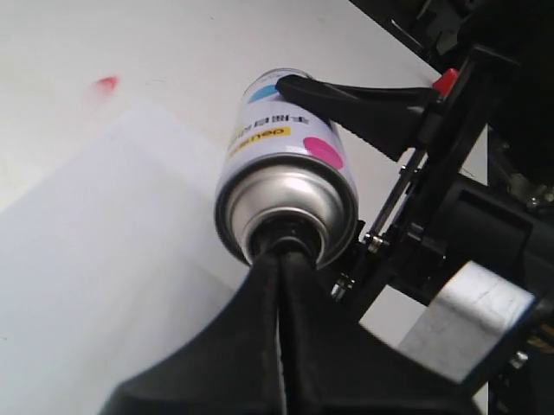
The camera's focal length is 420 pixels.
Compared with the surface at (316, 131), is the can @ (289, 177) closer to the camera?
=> yep
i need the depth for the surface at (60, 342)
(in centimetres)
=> ~23.2 centimetres
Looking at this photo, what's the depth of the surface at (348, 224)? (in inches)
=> ~6.1 inches
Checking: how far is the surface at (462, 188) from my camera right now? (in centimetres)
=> ~18.6 centimetres
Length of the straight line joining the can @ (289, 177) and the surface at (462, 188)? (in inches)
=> ~3.4 inches
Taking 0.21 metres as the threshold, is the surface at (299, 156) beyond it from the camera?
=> nope
